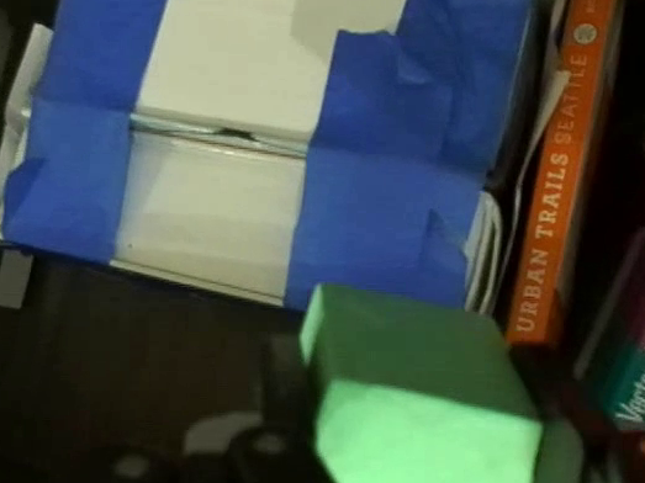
<question>What is the distance between the camera and the orange book at (x=567, y=141)? Give it in centimetres.</question>
<answer>34.2 centimetres.</answer>
<question>What is the distance between the camera and the green block at (x=434, y=473)? Give it in centimetres.</question>
<answer>15.9 centimetres.</answer>
<question>What is the distance between the camera and the point at (x=443, y=72)? Give it in centimetres.</question>
<answer>32.4 centimetres.</answer>
<question>What is the distance between the camera and the point at (x=191, y=111)? Give it in centimetres.</question>
<answer>34.6 centimetres.</answer>
<question>What is the distance between the camera and the point at (x=127, y=269)? Give it in centimetres.</question>
<answer>35.7 centimetres.</answer>
